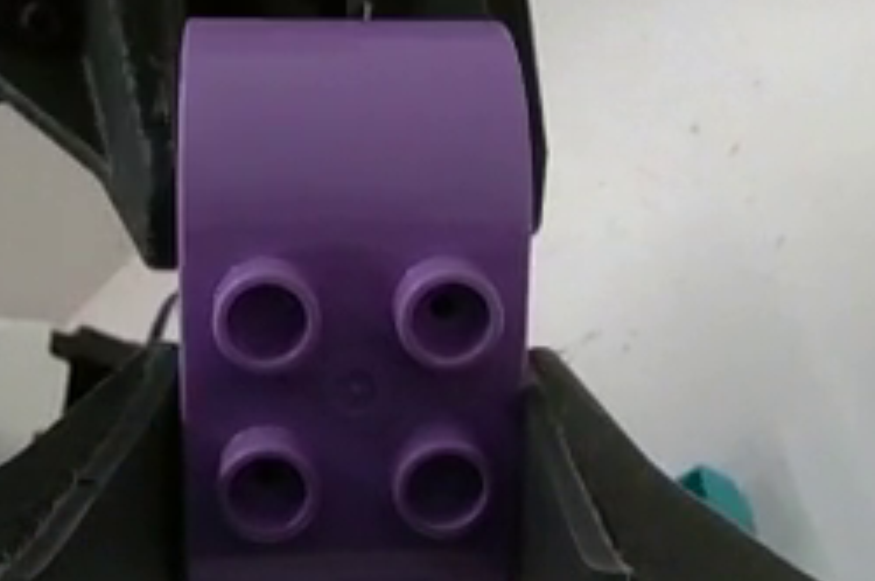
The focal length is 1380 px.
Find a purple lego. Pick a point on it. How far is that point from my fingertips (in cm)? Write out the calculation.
Where the fingertips would meet: pixel (351, 377), depth ~ 14.9 cm
Purple lego: pixel (355, 155), depth ~ 12.3 cm
Ahead = object depth - fingertip depth = 12.3 - 14.9 = -2.6 cm
Right of the fingertips ~ 0.1 cm
Down from the fingertips ~ -2.3 cm
Distance = sqrt(ahead**2 + right**2 + down**2) = sqrt((-2.6)**2 + 0.1**2 + (-2.3)**2) = 3.5 cm
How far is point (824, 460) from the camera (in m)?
0.435
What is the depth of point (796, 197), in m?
0.493
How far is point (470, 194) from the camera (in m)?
0.123
